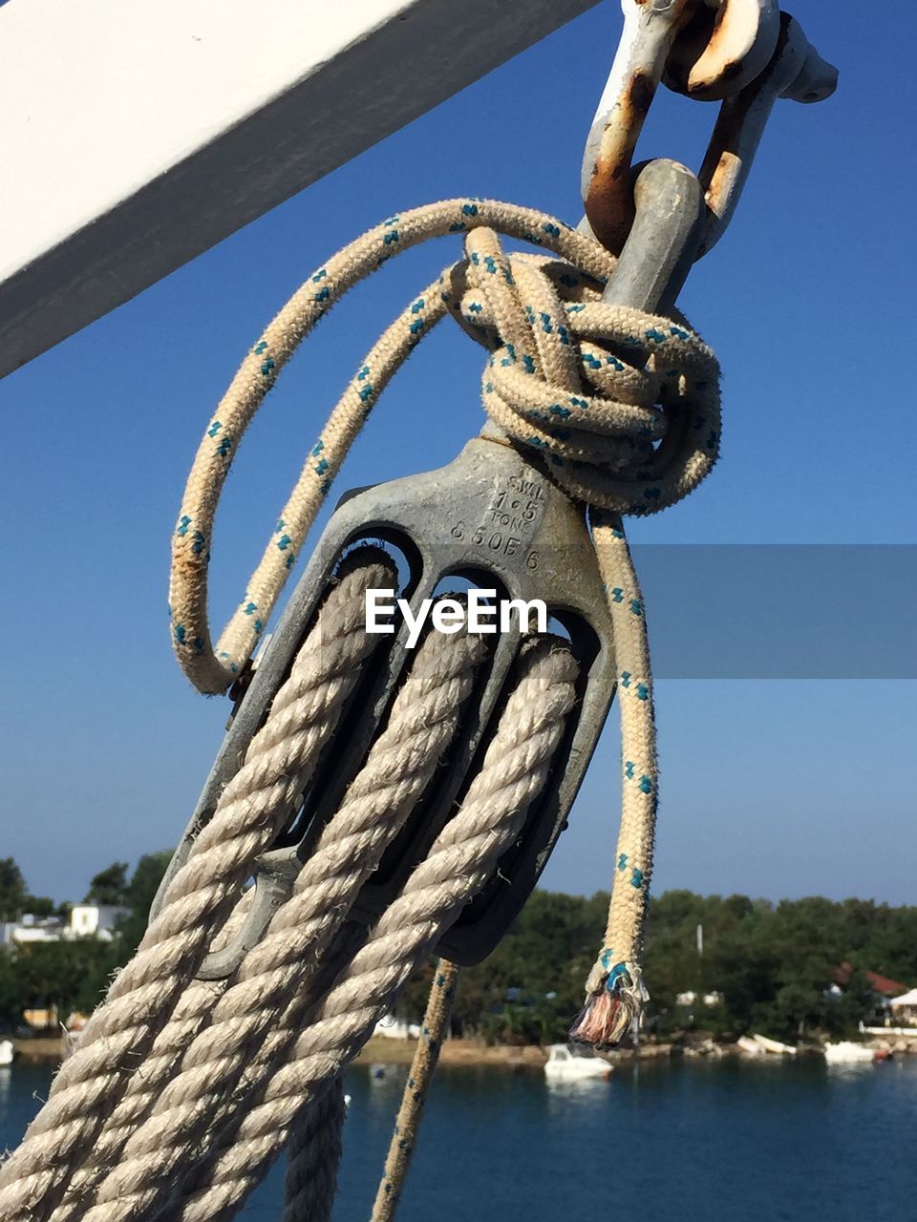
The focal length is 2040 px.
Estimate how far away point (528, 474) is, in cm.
65.5
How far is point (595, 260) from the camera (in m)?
0.68
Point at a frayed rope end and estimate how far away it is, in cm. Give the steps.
Location: (610, 1006)
Endpoints: (587, 1042), (636, 964)
Span in the image = sqrt((636 - 587)**2 + (1042 - 964)**2) = 92 px
Real span ~ 2.8 cm
Depth = focal length * real span / span in the image = 2040 * 2.8 / 92 = 62.1 cm
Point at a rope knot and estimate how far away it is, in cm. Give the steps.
Location: (587, 376)
Endpoints: (462, 262), (699, 481)
Span in the image = sqrt((699 - 462)**2 + (481 - 262)**2) = 323 px
Real span ~ 10.6 cm
Depth = focal length * real span / span in the image = 2040 * 10.6 / 323 = 66.9 cm
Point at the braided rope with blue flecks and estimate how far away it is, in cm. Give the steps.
Location: (543, 401)
Endpoints: (427, 205), (629, 1024)
Span in the image = sqrt((629 - 427)**2 + (1024 - 205)**2) = 844 px
Real span ~ 27.6 cm
Depth = focal length * real span / span in the image = 2040 * 27.6 / 844 = 66.7 cm
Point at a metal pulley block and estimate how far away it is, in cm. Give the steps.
Location: (484, 551)
Endpoints: (227, 973), (680, 166)
Span in the image = sqrt((680 - 227)**2 + (973 - 166)**2) = 925 px
Real span ~ 29.5 cm
Depth = focal length * real span / span in the image = 2040 * 29.5 / 925 = 65.1 cm
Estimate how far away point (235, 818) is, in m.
0.62
